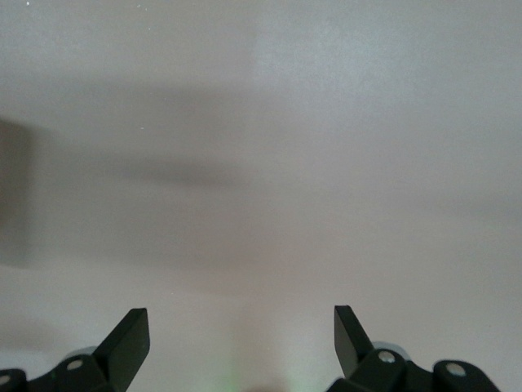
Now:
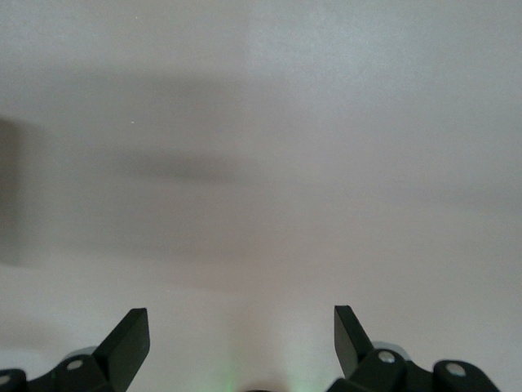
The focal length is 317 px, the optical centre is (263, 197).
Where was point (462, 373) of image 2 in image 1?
on the gripper
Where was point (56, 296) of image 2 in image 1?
[61, 297]
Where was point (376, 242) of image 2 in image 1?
[376, 247]
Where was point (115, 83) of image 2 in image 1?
[126, 90]
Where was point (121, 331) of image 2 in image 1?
on the gripper
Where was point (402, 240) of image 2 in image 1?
[402, 246]
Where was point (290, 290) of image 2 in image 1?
[292, 294]
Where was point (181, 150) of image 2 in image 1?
[188, 156]
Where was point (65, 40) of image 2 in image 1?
[80, 49]
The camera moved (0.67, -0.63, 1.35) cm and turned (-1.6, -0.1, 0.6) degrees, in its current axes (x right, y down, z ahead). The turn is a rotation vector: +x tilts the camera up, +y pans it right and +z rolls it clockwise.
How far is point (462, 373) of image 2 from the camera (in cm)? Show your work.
Same point in image 1: it moves with the camera, so can't triangulate
Depth ~ 9.2 cm
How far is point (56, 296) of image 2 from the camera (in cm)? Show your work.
Same point in image 1: (61, 297)
Lens distortion: small
Without the rotation = (61, 297) rotated by (1.6, 0.1, -0.6) degrees = (64, 289)
Shift in x = 64 - 56 = 8 px, too small to triangulate
Depth ~ 54.9 cm
